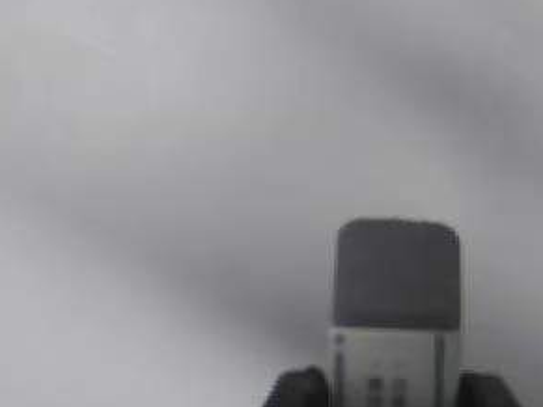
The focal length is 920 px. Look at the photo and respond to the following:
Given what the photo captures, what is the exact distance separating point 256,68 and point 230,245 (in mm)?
42

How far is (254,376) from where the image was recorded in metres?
0.228

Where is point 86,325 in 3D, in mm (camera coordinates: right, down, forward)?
(-43, 29, 224)

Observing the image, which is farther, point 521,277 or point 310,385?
point 521,277

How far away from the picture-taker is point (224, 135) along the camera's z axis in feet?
0.704

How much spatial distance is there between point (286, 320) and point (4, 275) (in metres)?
0.066

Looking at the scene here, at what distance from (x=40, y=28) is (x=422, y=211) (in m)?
0.096

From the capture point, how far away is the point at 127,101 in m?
0.213

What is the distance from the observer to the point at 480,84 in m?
0.212

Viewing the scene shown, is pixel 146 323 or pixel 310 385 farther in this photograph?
pixel 146 323

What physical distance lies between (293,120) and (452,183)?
0.135 ft

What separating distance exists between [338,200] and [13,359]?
8.5 cm

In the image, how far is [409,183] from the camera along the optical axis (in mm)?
217

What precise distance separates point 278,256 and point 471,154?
5.2cm

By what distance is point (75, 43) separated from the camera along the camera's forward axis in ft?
0.688

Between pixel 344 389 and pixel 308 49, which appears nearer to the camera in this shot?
pixel 344 389

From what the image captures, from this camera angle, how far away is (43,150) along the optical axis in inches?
8.47

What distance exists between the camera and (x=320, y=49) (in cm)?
21.0

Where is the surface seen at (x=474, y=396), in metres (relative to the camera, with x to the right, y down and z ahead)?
(0.024, 0.023, 0.107)

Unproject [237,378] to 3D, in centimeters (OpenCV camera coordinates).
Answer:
(-0.8, 4.3, 22.8)

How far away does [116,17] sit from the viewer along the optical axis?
20.9cm
